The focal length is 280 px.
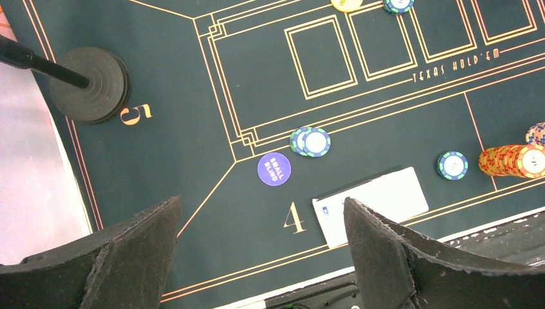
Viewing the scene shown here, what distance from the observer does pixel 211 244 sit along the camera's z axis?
39.2 centimetres

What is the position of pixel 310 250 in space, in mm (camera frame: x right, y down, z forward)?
(48, 133, 391)

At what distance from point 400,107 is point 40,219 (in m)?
0.531

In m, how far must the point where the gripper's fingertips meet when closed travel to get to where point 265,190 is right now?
0.247

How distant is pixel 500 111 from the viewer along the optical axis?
39.5 centimetres

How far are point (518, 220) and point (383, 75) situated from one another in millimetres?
284

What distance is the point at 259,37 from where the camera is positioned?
400 mm

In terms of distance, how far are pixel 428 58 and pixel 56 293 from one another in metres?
0.465

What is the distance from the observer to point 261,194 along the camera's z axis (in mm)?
394

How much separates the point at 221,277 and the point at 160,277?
0.297 meters

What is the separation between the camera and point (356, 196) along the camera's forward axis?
37.6cm

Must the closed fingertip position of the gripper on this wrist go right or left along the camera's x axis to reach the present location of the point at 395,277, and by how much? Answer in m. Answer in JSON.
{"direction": "right", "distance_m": 0.045}

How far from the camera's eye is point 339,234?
0.374 metres

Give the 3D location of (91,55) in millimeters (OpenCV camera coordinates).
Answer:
(-260, -143, 383)

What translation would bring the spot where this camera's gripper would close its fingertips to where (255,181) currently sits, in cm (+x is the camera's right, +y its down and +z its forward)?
(-2.2, 1.0, 24.6)

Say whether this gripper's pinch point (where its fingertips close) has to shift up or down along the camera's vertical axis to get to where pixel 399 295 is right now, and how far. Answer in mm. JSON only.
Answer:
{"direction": "down", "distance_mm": 17}

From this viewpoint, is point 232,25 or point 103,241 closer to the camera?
point 103,241

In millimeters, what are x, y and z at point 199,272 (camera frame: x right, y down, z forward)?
(-110, 164, 391)

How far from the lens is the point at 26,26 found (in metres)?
0.402

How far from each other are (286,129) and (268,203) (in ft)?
0.355

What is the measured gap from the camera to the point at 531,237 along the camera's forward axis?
1.276 feet

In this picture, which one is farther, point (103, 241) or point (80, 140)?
point (80, 140)

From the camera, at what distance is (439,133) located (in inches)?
15.54

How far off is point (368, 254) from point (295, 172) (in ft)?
0.941
